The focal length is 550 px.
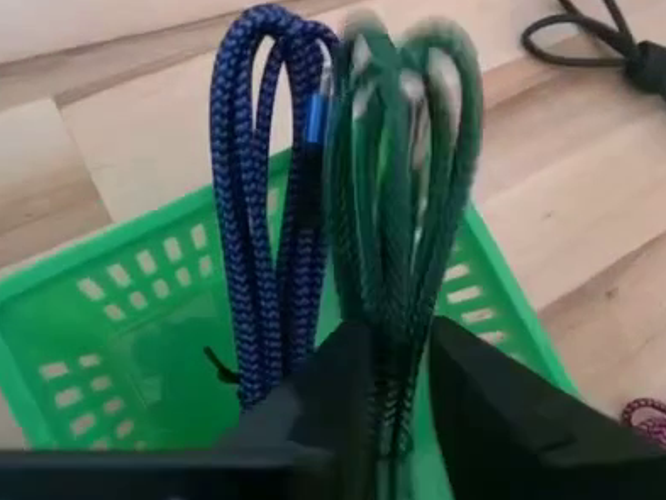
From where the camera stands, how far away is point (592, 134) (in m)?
0.230

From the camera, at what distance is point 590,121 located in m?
0.231

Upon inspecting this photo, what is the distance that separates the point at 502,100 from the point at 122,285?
0.160 metres

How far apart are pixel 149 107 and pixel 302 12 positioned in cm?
6.7

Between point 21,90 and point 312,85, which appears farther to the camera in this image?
point 21,90

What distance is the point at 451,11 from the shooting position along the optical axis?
0.222m

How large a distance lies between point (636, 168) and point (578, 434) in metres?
0.210

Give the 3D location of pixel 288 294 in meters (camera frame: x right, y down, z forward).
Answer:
(-0.010, 0.010, 0.122)

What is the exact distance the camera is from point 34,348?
0.121 m

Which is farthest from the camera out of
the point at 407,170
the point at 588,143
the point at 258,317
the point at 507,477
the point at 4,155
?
the point at 588,143

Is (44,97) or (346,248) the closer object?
(346,248)

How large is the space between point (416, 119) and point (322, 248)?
3.4 centimetres

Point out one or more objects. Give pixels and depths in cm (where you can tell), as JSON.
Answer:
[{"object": "blue braided cable", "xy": [258, 177]}, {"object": "green basket", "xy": [83, 321], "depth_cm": 14.9}, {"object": "braided green cable", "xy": [388, 194]}]

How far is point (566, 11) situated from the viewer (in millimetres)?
237

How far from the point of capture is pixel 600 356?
0.213 meters

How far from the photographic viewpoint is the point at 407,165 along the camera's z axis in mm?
98

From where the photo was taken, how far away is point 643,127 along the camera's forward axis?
23.8 centimetres

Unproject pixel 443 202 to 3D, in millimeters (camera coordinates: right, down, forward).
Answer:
(20, -9, 100)
